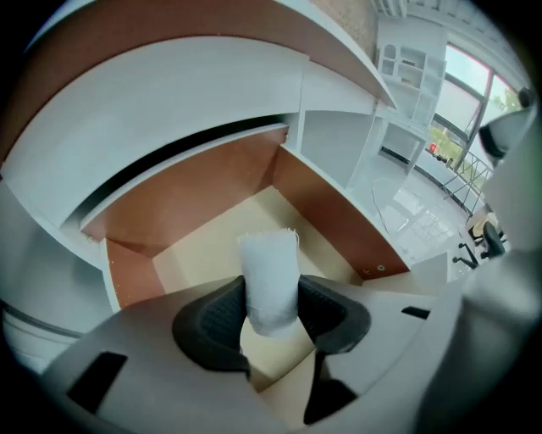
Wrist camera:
does point [186, 224] sit further than 100 mm away from the lens
Return a boolean.
Answer:
True
does point [262, 209] sit further than 100 mm away from the lens
Return a boolean.
Answer:
True
does point [329, 263] sit further than 340 mm away from the lens
Return a boolean.
Answer:
False
does point [282, 334] sit further than 200 mm away from the lens
Return a boolean.
Answer:
False
does point [364, 180] sit further than 540 mm away from the lens
Return a boolean.
Answer:
True
does point [263, 214] sit further than 400 mm away from the lens
Return a boolean.
Answer:
False
From the viewpoint of this shot, is point [384, 238] under 92 mm away? Return a boolean.
Answer:
False
How far is point [186, 224] away from point [364, 180]? Reply in plain English.
Answer:
Taking depth into account, point [186, 224] and point [364, 180] are 1527 mm apart.
